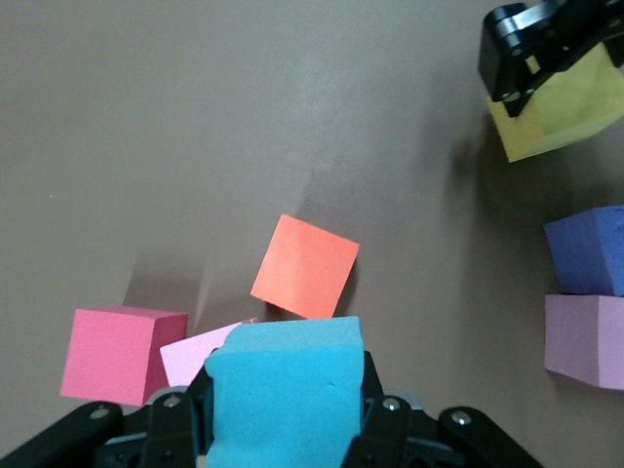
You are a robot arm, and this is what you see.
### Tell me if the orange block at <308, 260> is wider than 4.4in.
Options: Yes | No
No

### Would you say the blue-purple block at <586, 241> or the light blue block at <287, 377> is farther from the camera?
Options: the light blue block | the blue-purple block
the blue-purple block

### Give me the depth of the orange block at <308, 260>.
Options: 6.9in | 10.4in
10.4in

